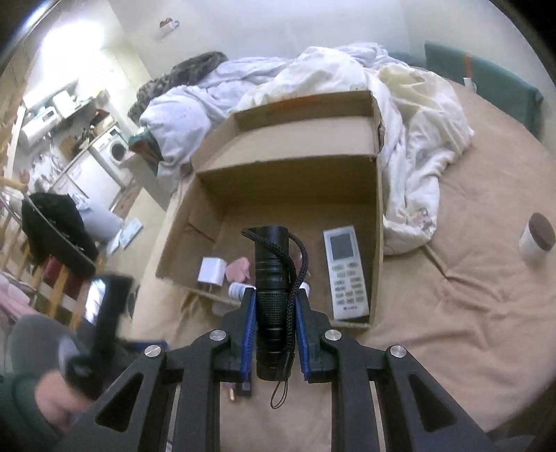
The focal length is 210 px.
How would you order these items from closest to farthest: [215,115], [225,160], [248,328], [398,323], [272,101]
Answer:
1. [248,328]
2. [398,323]
3. [225,160]
4. [272,101]
5. [215,115]

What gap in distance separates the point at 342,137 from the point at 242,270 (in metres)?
0.24

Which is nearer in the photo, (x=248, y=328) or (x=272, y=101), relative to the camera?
(x=248, y=328)

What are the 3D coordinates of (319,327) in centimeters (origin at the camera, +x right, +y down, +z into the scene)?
(1.8, 3.7, 8.6)

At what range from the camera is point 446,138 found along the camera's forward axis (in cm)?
29.0

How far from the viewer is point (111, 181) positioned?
2.13 meters

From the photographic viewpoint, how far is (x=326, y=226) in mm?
314

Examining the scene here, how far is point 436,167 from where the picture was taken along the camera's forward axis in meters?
0.29

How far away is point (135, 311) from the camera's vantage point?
1.193ft

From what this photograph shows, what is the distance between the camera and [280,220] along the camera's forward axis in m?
0.35

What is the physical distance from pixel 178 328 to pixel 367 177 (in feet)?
1.19

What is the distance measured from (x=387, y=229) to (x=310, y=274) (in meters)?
0.12

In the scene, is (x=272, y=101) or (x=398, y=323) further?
(x=272, y=101)

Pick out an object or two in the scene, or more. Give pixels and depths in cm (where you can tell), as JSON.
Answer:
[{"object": "open cardboard box", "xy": [377, 216]}, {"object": "small white bottle", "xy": [238, 289]}, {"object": "white remote", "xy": [346, 271], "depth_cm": 25.7}, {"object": "brown lid", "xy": [542, 231]}, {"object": "white block", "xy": [211, 271], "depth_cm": 33.0}, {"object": "washing machine", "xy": [115, 150], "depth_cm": 208.2}]

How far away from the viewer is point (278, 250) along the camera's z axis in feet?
0.37

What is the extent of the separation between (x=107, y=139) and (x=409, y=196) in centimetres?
324.1

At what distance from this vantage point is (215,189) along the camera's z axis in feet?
1.19

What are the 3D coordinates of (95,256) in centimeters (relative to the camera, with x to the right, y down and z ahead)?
(-133.6, 11.2, 115.8)
